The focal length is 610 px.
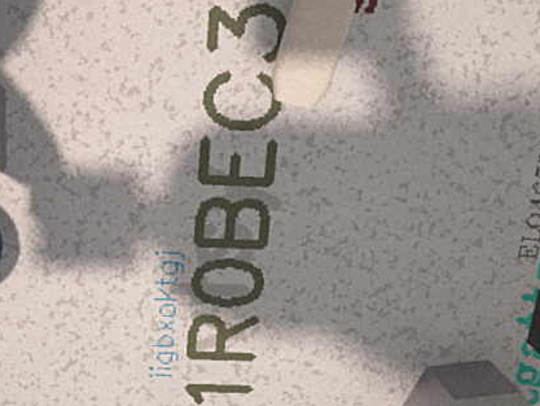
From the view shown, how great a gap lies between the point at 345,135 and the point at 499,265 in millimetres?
60

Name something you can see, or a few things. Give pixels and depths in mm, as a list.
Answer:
- USB stick [317, 23]: 152 mm

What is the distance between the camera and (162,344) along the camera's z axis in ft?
0.58

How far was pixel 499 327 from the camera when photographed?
0.642ft

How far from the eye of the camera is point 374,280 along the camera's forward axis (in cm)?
18.4

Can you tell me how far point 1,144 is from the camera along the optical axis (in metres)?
0.15

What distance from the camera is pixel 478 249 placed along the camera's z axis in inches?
7.36

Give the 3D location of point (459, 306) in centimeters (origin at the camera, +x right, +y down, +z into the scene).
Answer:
(5.4, 3.0, 19.1)

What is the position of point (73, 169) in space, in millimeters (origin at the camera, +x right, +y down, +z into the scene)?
(-52, -9, 157)

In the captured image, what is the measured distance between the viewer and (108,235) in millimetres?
164

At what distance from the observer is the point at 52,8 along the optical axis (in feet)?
0.47

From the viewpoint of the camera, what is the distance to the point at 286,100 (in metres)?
0.16
